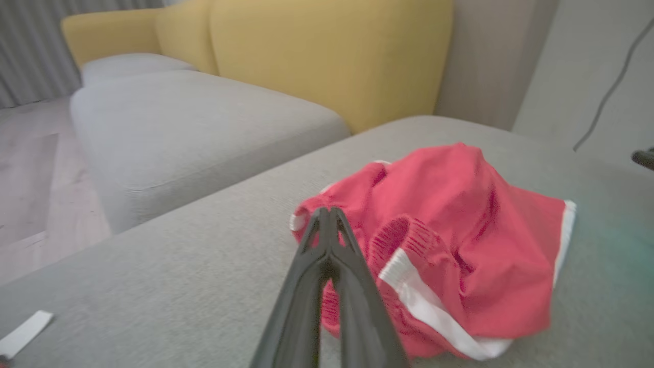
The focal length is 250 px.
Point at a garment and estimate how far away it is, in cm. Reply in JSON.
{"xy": [462, 235], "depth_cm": 19.2}
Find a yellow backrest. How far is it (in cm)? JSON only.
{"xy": [350, 54], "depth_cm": 63.6}
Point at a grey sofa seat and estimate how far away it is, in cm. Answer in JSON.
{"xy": [182, 131], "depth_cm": 50.6}
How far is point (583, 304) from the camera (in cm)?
17.9
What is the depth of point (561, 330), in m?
0.16
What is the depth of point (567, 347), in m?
0.15
